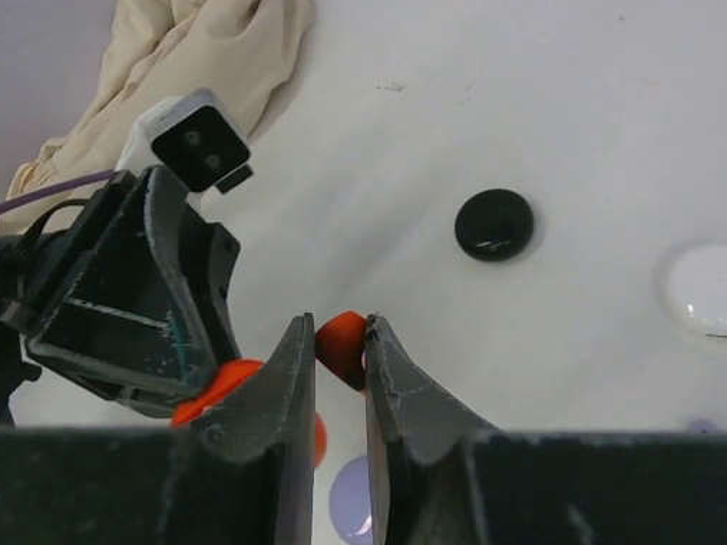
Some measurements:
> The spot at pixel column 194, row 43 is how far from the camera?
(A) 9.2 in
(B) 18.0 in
(B)
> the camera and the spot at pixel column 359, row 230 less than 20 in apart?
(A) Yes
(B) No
(A)
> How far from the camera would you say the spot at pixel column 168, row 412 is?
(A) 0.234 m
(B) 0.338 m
(A)
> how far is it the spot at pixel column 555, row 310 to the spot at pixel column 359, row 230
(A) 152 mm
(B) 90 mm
(A)
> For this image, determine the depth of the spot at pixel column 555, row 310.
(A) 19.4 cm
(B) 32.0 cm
(B)
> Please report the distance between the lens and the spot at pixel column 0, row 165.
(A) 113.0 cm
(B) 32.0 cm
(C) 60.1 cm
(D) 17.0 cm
(C)
